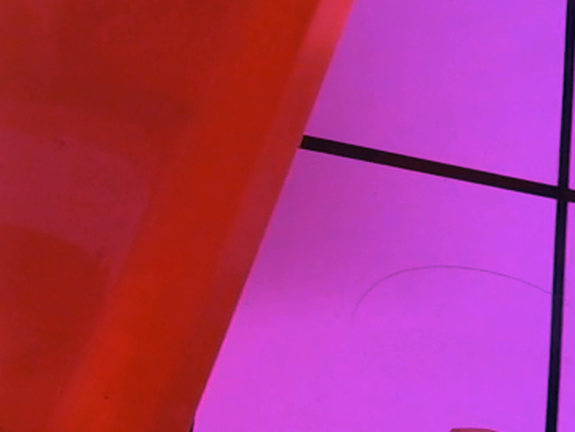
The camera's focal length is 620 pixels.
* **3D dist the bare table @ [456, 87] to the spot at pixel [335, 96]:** 1.4 in.
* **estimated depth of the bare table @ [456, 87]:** 7.2 in.
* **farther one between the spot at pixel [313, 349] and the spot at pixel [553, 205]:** The spot at pixel [553, 205].
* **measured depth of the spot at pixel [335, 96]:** 6.7 in.
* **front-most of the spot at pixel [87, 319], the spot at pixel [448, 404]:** The spot at pixel [87, 319].
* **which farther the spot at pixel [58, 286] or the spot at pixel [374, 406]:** The spot at pixel [374, 406].
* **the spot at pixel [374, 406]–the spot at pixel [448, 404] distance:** 0.8 in.
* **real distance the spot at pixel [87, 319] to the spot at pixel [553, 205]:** 5.2 in.
